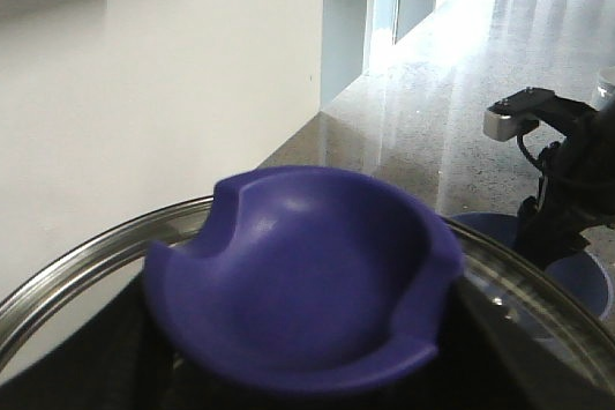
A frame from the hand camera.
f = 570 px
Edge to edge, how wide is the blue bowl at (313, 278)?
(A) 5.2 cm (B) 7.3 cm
A
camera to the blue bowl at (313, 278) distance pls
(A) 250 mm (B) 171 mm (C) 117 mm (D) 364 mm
C
